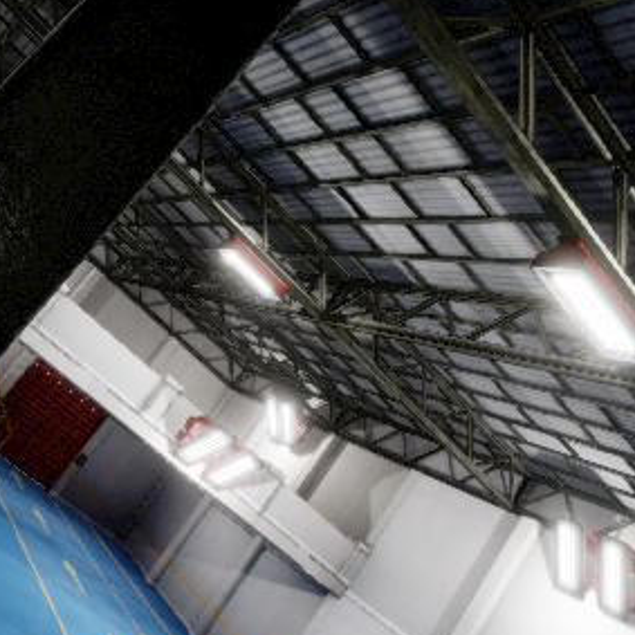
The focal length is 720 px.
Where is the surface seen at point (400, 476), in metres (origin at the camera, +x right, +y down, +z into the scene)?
(2.26, 4.68, 22.61)

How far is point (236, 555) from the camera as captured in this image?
2474 centimetres

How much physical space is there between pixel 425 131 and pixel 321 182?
322cm

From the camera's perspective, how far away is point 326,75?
1004 centimetres

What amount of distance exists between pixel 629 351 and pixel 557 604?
411 inches

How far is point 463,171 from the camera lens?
10.1 meters

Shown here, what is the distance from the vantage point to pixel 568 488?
18.8m

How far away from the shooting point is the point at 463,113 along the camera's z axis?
9.04 meters

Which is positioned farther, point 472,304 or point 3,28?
point 3,28

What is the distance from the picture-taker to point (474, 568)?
62.0ft

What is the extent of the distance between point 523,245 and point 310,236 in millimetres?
5259

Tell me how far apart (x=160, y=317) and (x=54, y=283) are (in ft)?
93.5

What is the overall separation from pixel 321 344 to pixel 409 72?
13232 millimetres

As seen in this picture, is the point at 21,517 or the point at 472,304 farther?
the point at 21,517

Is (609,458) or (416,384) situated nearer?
(609,458)

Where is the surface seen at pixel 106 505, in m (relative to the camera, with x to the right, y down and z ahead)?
(-8.84, 7.77, 29.17)

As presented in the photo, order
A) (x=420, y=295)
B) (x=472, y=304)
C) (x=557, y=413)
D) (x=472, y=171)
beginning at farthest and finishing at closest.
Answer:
(x=557, y=413) → (x=420, y=295) → (x=472, y=304) → (x=472, y=171)

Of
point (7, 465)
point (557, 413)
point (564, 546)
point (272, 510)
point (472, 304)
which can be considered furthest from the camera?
point (7, 465)

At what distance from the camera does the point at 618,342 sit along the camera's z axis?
28.1 ft

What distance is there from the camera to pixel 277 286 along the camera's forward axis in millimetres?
14606

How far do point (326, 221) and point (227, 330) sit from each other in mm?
9662

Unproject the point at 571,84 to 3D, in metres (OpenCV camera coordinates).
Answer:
(2.44, -2.35, 7.60)

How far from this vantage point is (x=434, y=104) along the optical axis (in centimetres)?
921
